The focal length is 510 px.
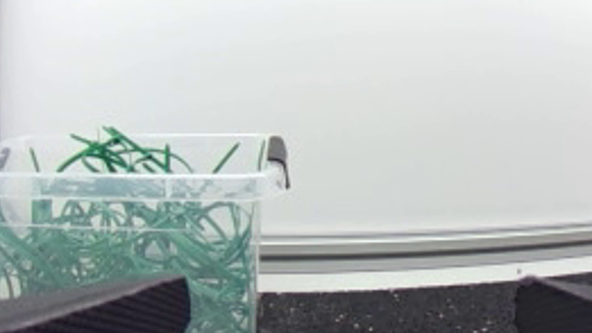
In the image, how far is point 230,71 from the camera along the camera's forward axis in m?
0.603

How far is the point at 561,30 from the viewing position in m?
0.602

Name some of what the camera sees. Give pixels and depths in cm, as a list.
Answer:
- bin (100, 227): 32.8 cm

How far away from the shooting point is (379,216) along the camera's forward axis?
0.648 metres

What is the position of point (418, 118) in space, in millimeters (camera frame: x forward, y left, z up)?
(623, -151, 59)

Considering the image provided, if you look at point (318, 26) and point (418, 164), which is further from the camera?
point (418, 164)

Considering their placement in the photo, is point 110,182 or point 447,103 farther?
point 447,103

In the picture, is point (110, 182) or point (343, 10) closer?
point (110, 182)

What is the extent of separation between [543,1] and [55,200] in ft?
1.987

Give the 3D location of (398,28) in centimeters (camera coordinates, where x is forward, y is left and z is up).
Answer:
(59.8, -12.2, 16.8)

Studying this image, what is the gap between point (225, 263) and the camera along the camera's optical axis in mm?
340

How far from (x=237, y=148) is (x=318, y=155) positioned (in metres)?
0.164

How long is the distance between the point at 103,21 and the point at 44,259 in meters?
0.349

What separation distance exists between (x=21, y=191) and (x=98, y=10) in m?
0.341

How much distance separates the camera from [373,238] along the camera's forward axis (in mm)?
618

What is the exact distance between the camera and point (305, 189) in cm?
63.7

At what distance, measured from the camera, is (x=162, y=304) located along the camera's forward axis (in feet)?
0.274

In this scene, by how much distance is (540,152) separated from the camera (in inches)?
25.11
